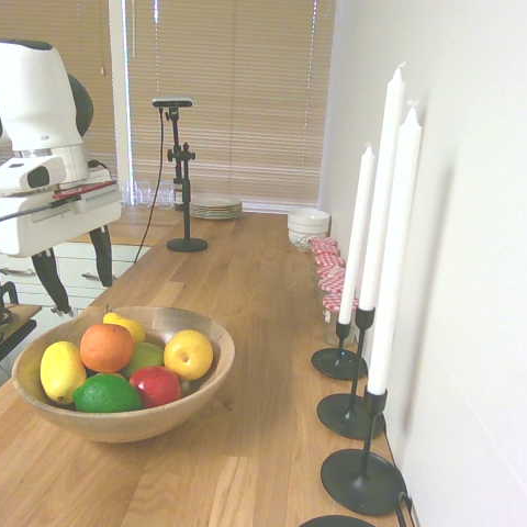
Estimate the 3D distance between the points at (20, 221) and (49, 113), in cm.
13.8
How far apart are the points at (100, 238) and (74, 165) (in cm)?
13.2
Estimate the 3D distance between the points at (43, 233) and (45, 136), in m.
0.12
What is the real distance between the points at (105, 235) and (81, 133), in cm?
16.6
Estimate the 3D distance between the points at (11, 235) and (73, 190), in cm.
10.2
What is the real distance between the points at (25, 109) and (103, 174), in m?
0.15
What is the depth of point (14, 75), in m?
0.50
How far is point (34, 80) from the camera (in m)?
0.51
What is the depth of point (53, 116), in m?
0.53
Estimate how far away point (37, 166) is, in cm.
52.2
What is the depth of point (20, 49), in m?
0.50
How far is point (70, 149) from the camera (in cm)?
55.1
